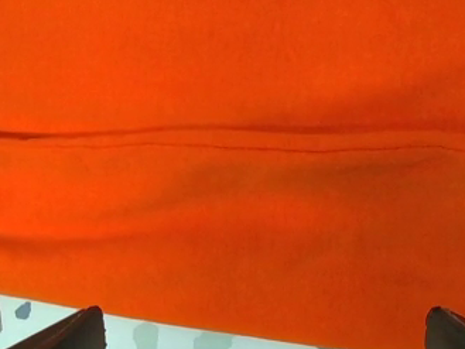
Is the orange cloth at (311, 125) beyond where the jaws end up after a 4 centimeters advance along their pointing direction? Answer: yes
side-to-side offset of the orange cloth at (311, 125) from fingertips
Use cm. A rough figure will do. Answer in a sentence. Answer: That's 2 centimeters right.
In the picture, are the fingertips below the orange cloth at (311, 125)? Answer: Yes.
